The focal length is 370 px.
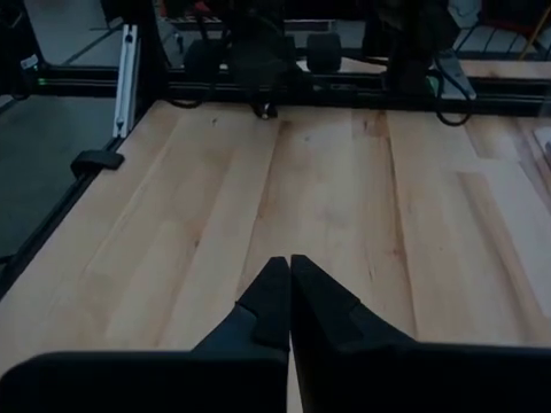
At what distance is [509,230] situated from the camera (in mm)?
357

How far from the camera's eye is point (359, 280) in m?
0.313

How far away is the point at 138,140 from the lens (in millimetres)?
469

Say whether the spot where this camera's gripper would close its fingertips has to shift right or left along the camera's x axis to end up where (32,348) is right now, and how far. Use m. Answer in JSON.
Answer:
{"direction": "left", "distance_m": 0.181}

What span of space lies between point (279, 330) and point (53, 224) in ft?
1.200

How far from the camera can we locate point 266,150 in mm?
450

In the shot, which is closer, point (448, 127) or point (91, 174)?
point (91, 174)

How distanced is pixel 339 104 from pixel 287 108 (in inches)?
2.78

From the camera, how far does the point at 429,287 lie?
0.309m

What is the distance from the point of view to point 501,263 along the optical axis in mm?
327

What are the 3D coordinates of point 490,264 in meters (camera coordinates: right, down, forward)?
(0.179, 0.048, 0.326)

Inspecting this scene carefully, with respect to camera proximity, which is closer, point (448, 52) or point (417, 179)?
point (417, 179)

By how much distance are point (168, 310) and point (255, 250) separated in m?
0.091

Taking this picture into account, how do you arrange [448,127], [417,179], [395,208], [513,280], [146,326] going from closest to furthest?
[146,326] < [513,280] < [395,208] < [417,179] < [448,127]

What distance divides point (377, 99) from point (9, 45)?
1.804 feet

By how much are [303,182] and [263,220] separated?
0.071m

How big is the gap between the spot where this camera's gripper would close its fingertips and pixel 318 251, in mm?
229

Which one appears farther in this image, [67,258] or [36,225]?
[36,225]

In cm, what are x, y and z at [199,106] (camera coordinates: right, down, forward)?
(-11.1, -14.5, 53.5)

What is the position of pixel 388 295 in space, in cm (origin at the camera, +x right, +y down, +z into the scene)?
(8.8, 7.0, 30.2)

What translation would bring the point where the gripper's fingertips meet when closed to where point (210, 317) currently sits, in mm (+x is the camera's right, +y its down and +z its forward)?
(-52, 66, 175)

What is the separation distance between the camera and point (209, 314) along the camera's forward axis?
28.6 centimetres

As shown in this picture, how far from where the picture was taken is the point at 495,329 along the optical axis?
28.3cm

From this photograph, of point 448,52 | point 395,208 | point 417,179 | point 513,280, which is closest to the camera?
point 513,280

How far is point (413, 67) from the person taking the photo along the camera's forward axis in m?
0.487

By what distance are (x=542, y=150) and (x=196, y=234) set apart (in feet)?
1.309

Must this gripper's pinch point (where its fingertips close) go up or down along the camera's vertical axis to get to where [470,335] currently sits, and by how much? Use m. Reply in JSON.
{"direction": "down", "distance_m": 0.074}
